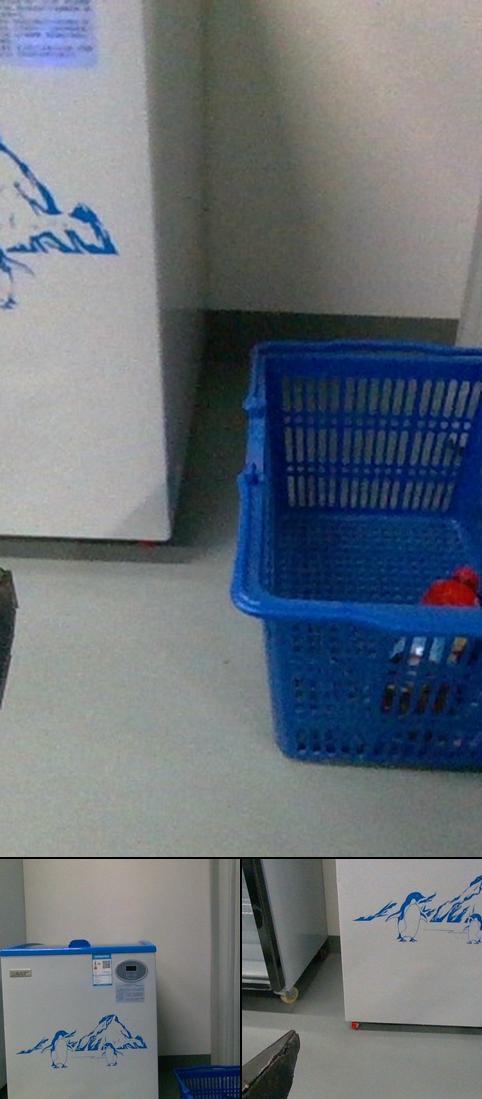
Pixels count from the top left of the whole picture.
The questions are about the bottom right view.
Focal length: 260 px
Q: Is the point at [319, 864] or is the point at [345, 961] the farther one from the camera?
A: the point at [319, 864]
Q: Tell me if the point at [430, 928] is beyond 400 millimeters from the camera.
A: yes
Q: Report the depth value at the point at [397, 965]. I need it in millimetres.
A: 707 millimeters
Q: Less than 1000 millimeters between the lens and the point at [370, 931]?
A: yes
